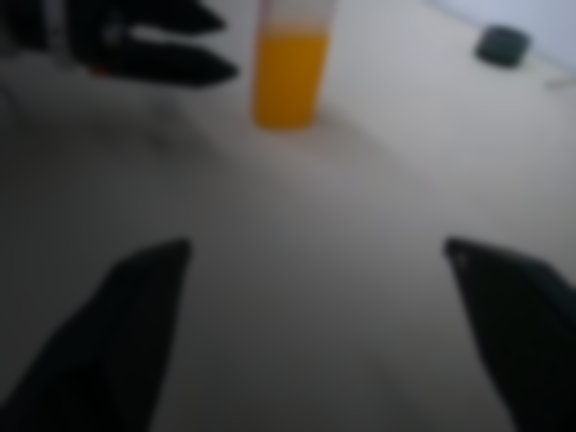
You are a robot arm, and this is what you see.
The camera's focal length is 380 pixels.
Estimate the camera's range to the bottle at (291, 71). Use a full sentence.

From where the picture was taken, the bottle at (291, 71) is about 12 inches away.

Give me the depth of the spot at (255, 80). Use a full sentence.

From the viewpoint of this photo, the spot at (255, 80) is 12 inches away.

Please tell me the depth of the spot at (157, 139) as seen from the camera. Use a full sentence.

The spot at (157, 139) appears at a camera distance of 12 inches.

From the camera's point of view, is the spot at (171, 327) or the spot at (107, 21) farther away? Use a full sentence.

Out of the spot at (107, 21) and the spot at (171, 327), the one further from the camera is the spot at (107, 21).

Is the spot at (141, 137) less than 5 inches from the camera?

no

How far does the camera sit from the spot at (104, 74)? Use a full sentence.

The depth of the spot at (104, 74) is 10 inches.

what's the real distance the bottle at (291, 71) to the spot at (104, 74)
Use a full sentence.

distance from the bottle at (291, 71) to the spot at (104, 74) is roughly 5 inches

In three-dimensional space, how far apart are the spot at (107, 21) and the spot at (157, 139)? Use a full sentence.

Taking depth into account, the spot at (107, 21) and the spot at (157, 139) are 4 inches apart.

